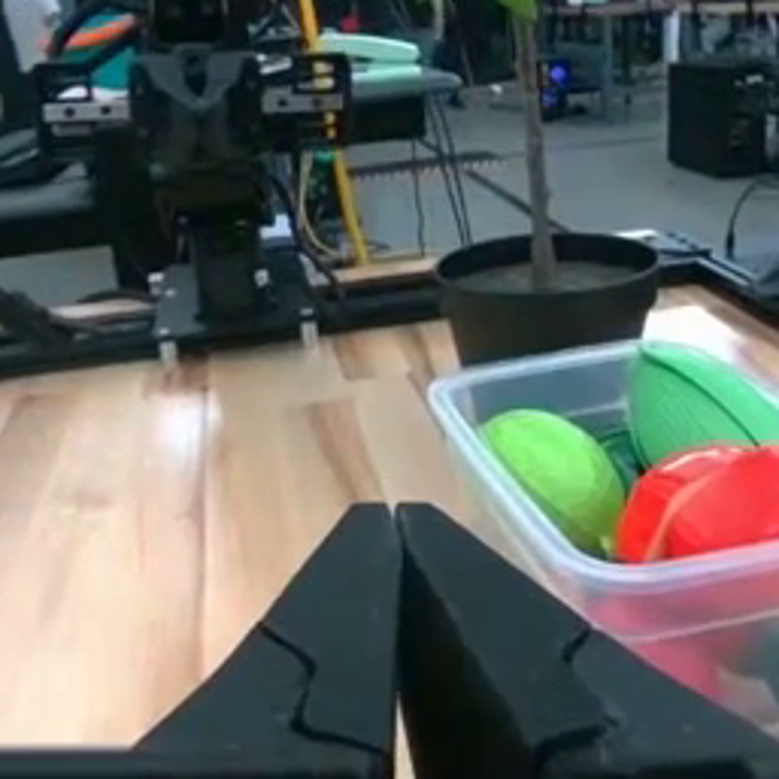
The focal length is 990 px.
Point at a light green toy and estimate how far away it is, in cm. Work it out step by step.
Location: (698, 407)
Opposite edges: (627, 407), (763, 392)
Apparent span = sqrt((763 - 627)^2 + (407 - 392)^2) = 137 px
True span ≈ 5.1 cm
Depth = focal length * true span / apparent span = 990 * 5.1 / 137 = 36.9 cm
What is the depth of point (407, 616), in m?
0.082
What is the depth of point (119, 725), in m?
0.365
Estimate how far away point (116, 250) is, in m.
1.115
